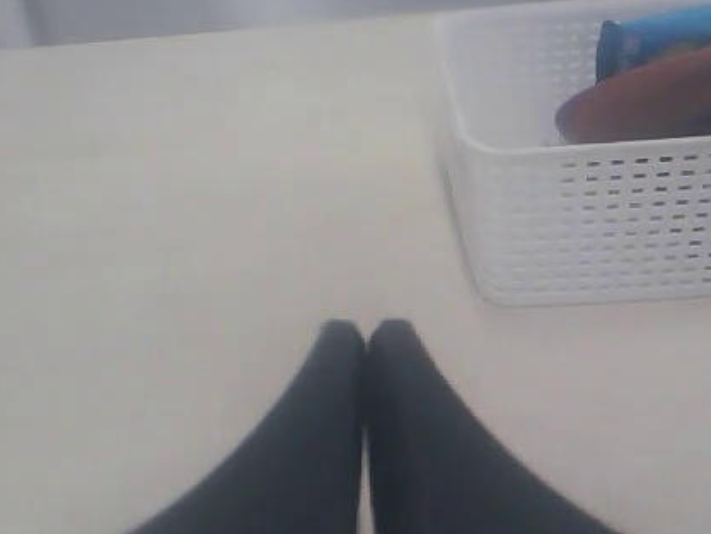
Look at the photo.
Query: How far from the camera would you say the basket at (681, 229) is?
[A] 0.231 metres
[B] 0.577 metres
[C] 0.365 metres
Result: [C]
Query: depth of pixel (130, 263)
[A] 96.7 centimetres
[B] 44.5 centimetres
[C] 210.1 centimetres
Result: [B]
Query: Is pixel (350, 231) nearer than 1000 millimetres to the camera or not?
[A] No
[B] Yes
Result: [B]
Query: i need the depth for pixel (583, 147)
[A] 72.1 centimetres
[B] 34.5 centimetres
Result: [B]
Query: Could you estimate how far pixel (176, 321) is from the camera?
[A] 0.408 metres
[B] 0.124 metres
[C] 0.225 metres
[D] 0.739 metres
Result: [A]
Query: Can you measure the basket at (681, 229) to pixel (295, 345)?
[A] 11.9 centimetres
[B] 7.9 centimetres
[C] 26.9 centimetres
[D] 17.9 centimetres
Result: [D]
